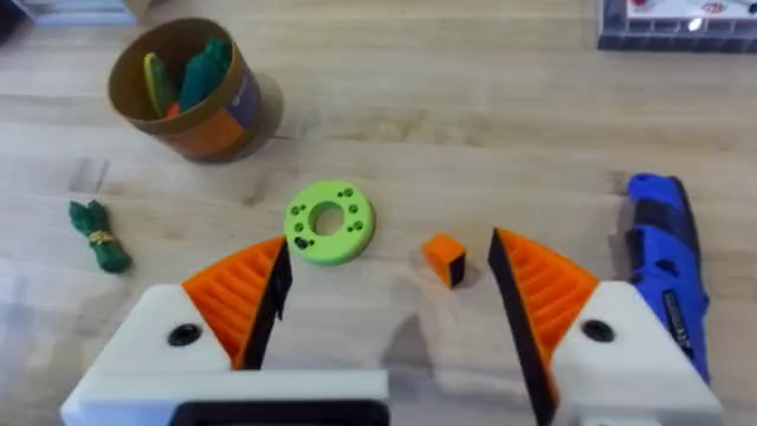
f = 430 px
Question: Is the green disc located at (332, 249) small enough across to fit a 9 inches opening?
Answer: yes

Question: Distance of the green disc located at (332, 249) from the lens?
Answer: Maybe 414 millimetres.

